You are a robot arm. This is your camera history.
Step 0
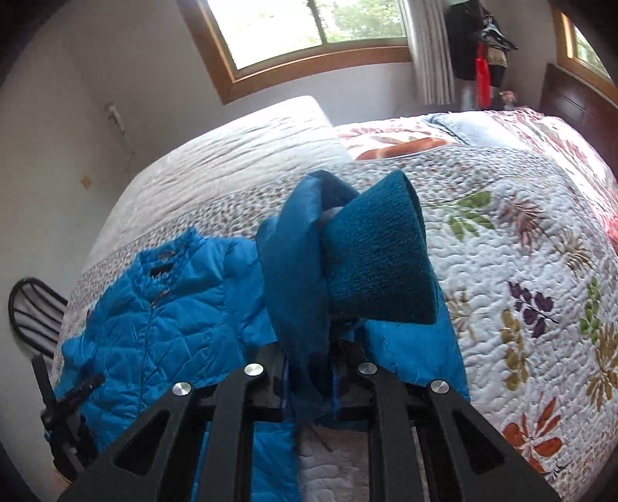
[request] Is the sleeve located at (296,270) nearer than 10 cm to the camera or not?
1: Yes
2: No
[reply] 1
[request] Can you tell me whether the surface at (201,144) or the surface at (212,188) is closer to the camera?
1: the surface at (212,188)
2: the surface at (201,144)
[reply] 1
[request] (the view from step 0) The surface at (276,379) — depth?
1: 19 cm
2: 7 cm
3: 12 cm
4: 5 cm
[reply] 2
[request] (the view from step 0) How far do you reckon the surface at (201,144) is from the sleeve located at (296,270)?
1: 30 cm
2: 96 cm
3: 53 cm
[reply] 2
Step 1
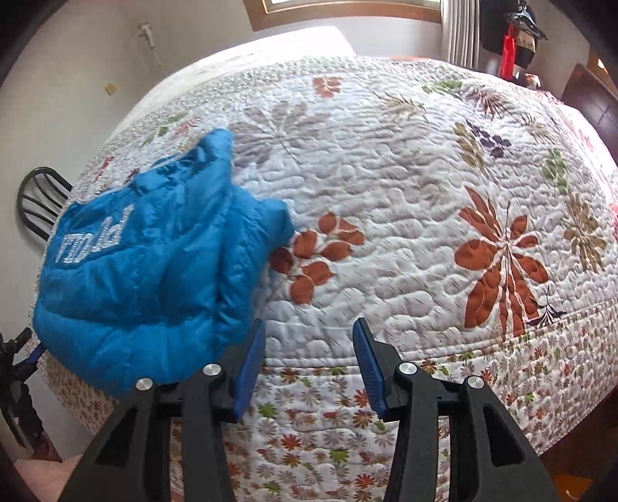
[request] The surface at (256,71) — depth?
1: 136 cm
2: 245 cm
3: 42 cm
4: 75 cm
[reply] 3
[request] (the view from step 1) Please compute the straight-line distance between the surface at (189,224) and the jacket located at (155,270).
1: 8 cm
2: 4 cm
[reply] 2
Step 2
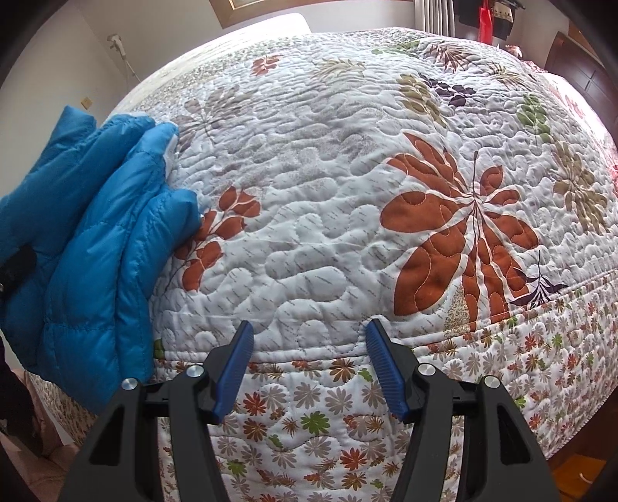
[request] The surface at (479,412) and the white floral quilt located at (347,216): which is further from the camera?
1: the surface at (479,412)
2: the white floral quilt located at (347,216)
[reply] 2
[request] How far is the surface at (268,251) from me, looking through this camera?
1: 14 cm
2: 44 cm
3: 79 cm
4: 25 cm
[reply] 1
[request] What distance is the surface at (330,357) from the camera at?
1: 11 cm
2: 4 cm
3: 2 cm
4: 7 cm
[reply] 1
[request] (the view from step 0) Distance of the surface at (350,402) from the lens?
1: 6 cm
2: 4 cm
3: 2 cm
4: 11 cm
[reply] 1
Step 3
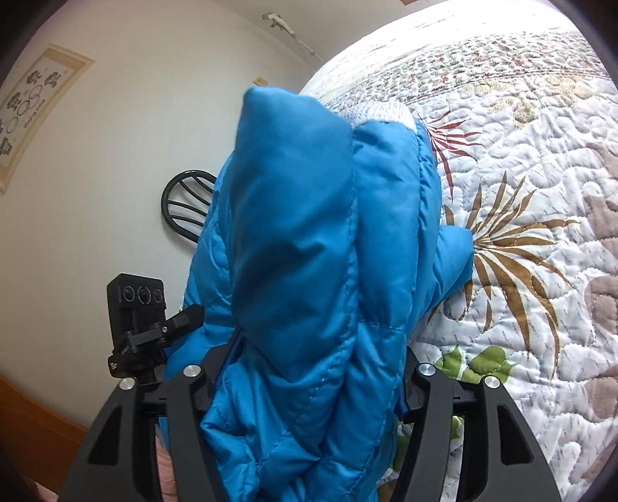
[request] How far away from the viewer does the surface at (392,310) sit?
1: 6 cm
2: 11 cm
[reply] 1
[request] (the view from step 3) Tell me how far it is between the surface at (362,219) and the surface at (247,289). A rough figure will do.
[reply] 4 cm
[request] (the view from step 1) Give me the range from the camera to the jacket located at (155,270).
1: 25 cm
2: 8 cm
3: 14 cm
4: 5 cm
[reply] 3
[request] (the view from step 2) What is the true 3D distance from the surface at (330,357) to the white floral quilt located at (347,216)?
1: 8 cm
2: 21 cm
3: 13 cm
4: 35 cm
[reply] 1
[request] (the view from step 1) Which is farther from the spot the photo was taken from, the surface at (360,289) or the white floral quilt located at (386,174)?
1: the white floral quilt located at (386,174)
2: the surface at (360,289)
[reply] 1
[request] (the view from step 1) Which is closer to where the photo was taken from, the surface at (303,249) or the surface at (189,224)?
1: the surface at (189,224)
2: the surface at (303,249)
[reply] 1
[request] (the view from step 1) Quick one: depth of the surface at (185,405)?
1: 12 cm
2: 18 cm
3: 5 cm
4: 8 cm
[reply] 3
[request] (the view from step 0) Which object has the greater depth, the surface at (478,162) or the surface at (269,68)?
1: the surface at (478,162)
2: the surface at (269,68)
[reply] 2
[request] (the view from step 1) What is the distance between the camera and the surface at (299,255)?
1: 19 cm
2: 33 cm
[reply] 1
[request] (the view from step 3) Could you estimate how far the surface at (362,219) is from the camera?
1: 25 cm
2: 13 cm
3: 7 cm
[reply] 3
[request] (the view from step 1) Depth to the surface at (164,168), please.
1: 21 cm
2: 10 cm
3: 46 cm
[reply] 1
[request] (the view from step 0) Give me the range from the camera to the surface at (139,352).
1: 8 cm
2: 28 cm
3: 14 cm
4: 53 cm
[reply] 2
